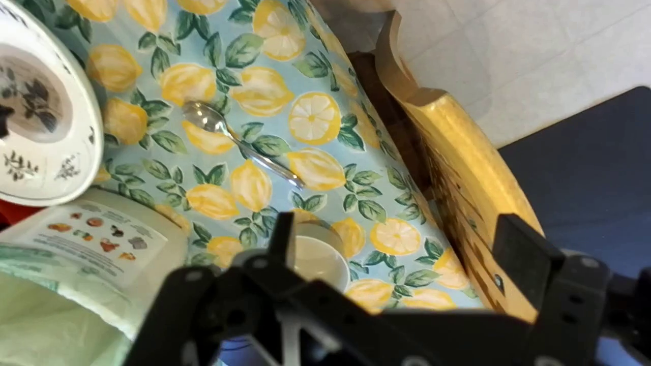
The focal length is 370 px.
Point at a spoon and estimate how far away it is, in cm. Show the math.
Location: (253, 154)
Endpoints: (184, 103), (302, 181)
Apparent span = sqrt((302 - 184)^2 + (181 - 103)^2) = 141 px
Real span ≈ 20.6 cm
Depth = focal length * real span / apparent span = 370 * 20.6 / 141 = 54.1 cm
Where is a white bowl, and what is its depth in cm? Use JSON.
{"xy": [83, 116], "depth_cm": 57.6}
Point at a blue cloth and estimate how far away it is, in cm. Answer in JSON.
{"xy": [203, 167], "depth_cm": 59.3}
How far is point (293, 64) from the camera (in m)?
0.493
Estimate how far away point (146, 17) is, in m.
0.494
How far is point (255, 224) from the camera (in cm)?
63.4
